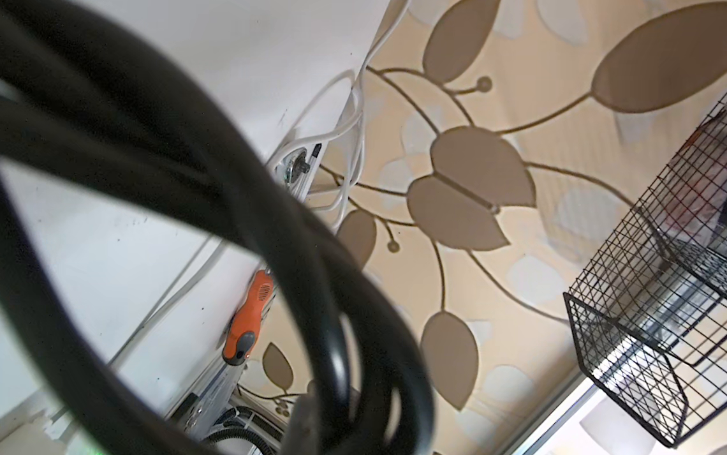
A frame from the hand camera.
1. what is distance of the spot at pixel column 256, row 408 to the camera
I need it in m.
Roughly 0.799 m.
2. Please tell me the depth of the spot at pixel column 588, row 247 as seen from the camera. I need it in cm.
Roughly 52.0 cm.
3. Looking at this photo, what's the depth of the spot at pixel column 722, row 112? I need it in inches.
I'd estimate 15.6 in.
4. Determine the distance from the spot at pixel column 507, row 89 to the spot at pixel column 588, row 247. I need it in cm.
About 19.5 cm.
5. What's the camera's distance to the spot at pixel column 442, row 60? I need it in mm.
483 mm.
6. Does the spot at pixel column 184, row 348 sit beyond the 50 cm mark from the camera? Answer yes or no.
no
